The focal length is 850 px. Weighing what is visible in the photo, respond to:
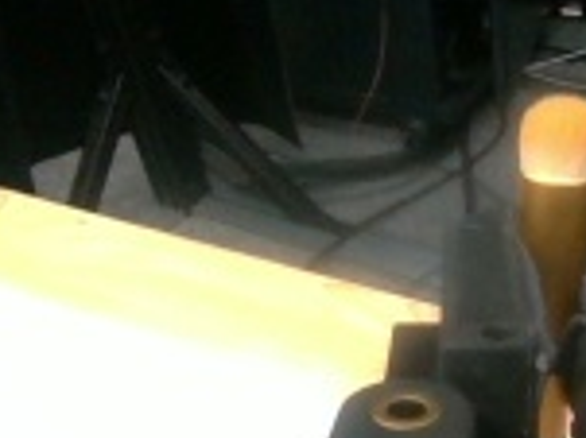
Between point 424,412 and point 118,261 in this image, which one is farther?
point 118,261

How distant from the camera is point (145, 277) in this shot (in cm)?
55.8

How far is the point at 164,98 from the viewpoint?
1595 millimetres

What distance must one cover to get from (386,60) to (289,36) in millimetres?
181

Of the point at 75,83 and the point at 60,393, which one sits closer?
the point at 60,393

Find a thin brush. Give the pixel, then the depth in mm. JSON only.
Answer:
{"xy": [564, 195], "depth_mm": 89}

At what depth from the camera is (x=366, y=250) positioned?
152.3 cm

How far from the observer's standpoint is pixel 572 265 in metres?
0.09

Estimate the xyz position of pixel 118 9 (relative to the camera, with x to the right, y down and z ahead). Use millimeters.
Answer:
(-275, -342, 1471)

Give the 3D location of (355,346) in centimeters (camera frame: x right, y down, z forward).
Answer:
(3.5, 7.1, 46.8)

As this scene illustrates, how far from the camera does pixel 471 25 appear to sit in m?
1.71

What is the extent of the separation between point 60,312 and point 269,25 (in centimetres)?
104.8

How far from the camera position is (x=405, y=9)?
150.4 cm

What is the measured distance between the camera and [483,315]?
7.9 centimetres

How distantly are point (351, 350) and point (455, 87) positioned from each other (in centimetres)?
131.0

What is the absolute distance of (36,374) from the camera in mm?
474

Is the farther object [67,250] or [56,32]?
[56,32]

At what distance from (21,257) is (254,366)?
0.684 ft
